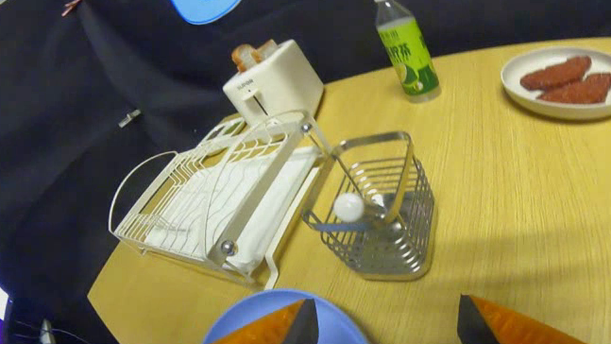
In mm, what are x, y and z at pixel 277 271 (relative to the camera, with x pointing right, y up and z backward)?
(-36, -124, -326)

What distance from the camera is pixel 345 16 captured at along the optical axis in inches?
25.74

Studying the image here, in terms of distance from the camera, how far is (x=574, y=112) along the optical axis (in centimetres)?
24.9

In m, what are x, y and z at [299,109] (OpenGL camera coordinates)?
(-0.014, 0.133, -0.567)

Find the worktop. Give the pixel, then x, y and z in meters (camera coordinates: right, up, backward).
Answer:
(577,227), at (0.215, -0.052, -0.174)

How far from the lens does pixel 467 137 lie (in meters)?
0.340

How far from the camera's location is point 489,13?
0.514 m

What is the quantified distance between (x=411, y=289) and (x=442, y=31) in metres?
0.648

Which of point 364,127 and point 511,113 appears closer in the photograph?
point 511,113

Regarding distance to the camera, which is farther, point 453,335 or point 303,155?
point 303,155

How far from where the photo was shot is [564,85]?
29.6 cm

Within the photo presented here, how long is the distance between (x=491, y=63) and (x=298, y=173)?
0.422 meters

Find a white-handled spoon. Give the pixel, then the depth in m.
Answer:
(353, 210), 0.235 m

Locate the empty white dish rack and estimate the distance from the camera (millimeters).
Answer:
[217,201], 522 millimeters

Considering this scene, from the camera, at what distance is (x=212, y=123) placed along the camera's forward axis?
3.658 feet

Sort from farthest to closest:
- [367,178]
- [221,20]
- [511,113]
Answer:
1. [221,20]
2. [511,113]
3. [367,178]

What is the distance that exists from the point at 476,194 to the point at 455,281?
107mm

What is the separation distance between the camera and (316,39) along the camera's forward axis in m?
0.726

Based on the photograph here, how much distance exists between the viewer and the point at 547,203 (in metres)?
0.209

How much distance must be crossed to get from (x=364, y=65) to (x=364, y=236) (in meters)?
0.626
